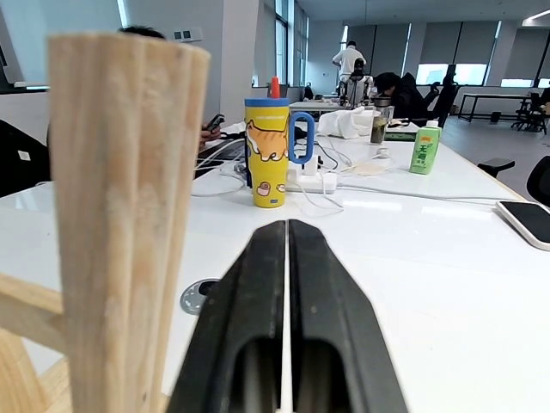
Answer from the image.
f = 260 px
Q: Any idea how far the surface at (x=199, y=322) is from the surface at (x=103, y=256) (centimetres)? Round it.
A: ~4 centimetres
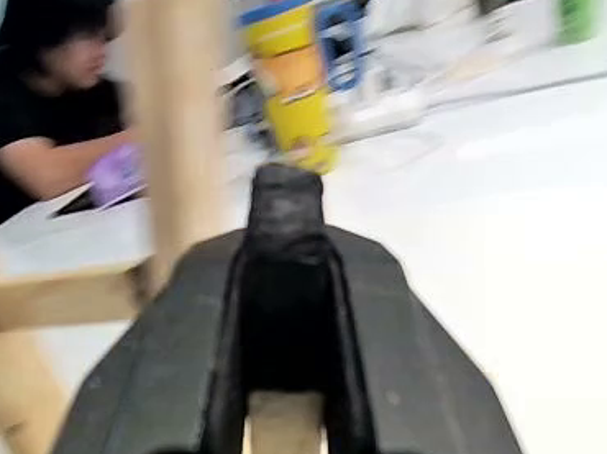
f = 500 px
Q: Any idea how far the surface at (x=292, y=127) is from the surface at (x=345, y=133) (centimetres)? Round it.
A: ~13 centimetres
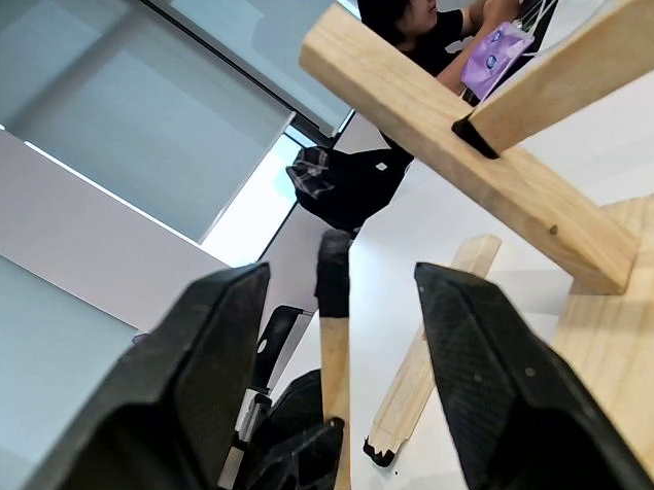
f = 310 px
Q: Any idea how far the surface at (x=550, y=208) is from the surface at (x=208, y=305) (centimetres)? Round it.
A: ~17 centimetres
